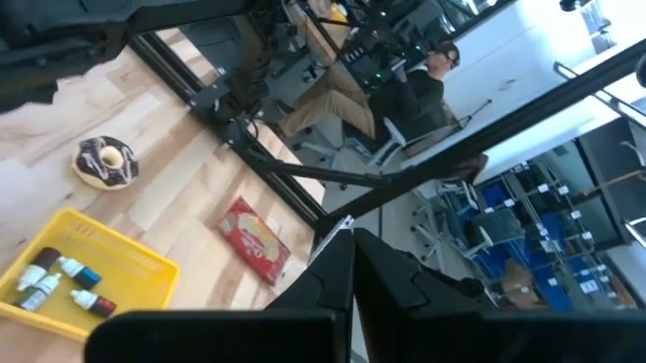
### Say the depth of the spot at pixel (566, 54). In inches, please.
157.6 inches.

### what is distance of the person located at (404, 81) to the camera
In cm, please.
242.6 centimeters.

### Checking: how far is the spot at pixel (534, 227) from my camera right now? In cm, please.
434.9 centimeters.

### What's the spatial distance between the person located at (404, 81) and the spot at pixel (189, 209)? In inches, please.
86.3 inches.

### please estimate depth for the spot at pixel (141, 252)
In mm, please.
413 millimeters.

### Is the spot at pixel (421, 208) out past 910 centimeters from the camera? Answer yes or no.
No.

